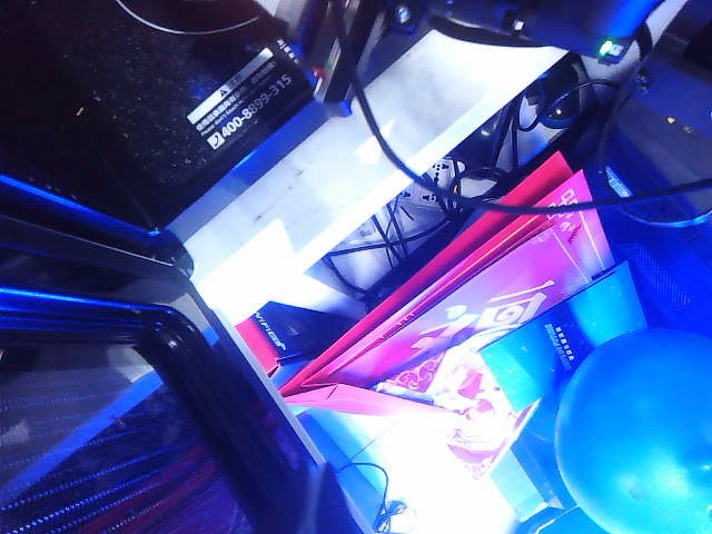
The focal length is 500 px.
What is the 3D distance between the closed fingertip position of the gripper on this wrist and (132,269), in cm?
19.4

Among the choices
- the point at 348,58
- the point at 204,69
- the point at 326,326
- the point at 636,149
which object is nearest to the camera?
the point at 348,58

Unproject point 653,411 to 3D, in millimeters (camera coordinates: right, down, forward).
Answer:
(266, 132, 469)

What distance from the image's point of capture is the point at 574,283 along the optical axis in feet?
2.182

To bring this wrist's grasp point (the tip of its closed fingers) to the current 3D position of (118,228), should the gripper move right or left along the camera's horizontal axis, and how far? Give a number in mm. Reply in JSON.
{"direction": "left", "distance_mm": 116}

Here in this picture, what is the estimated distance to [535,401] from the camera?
0.744 m

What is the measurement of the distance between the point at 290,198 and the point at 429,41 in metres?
0.136

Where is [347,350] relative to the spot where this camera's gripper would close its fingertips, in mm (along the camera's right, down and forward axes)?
(-10, 52, 455)

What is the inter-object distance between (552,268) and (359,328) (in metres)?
0.246

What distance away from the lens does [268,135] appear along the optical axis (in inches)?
11.50

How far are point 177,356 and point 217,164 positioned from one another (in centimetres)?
11.1

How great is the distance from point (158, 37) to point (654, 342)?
50.7 cm

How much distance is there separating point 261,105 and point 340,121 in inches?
2.46

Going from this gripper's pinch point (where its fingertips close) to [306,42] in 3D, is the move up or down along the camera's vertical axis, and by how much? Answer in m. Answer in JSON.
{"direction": "up", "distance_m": 0.137}

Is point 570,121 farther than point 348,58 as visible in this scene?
Yes

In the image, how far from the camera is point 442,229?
2.423 feet

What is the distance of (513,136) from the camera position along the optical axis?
0.707 m

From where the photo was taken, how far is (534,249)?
55.3cm

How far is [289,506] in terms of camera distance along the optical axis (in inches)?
3.30

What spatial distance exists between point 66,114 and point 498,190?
56.5cm

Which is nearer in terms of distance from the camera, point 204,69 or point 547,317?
point 204,69

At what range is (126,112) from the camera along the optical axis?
0.304m

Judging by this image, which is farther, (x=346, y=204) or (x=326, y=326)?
(x=326, y=326)

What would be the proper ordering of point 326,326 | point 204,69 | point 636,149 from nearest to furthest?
point 204,69, point 636,149, point 326,326

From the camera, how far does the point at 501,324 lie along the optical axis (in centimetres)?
66.7

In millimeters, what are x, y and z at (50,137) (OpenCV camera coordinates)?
(-173, -72, 278)

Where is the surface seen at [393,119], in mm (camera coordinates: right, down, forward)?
(19, -99, 338)
